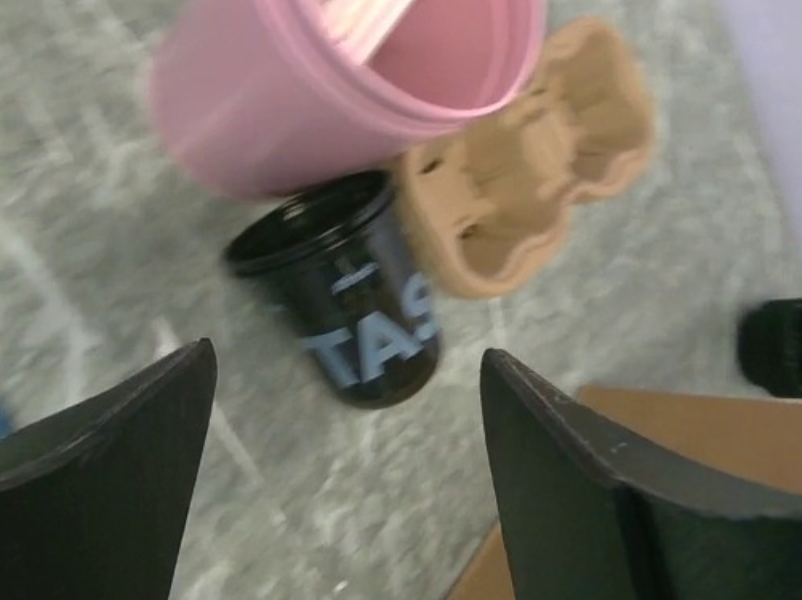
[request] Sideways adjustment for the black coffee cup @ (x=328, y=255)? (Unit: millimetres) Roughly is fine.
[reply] 13 mm to the left, approximately.
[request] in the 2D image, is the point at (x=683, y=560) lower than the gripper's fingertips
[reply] Yes.
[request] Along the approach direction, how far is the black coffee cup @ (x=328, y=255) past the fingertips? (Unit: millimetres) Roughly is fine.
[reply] Approx. 94 mm.
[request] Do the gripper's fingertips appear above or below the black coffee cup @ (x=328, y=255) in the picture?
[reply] The gripper's fingertips appear below the black coffee cup @ (x=328, y=255) in the picture.
